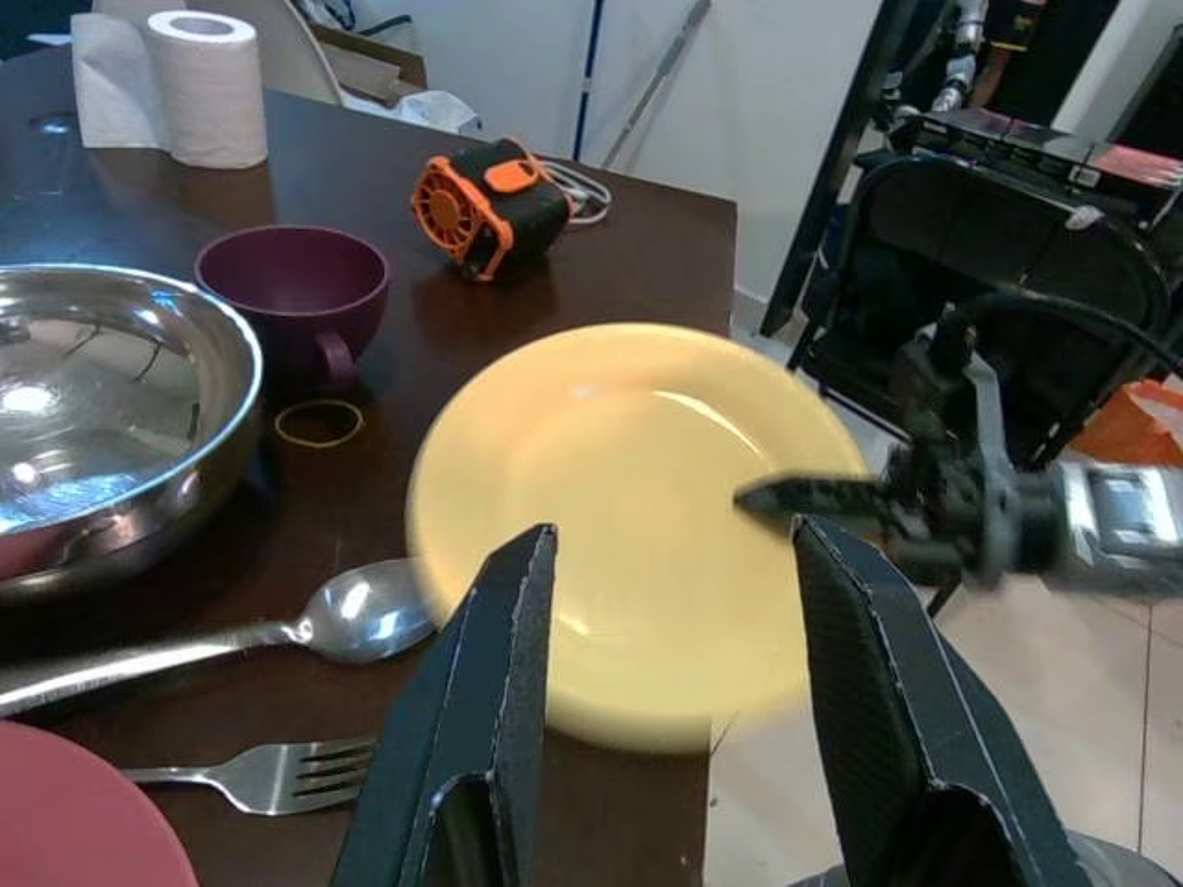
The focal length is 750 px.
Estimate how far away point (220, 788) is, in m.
0.25
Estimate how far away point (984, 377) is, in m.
0.32
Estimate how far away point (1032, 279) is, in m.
0.92
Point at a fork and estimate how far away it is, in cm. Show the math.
Position in the image: (278, 777)
Opposite edges: (248, 751), (252, 813)
Apparent size = √((252 - 248)² + (813 - 751)²) = 62 px
True size ≈ 2.2 cm
Depth = focal length · true size / apparent size = 750 · 2.2 / 62 = 26.6 cm
